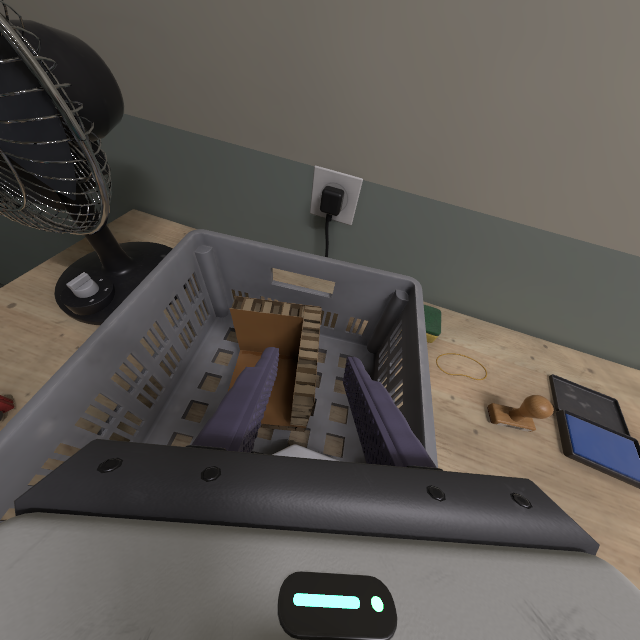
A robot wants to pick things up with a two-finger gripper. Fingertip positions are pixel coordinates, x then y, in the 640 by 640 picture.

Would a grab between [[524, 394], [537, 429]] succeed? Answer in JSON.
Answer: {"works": true}

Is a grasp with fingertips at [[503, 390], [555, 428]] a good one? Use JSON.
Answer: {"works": true}

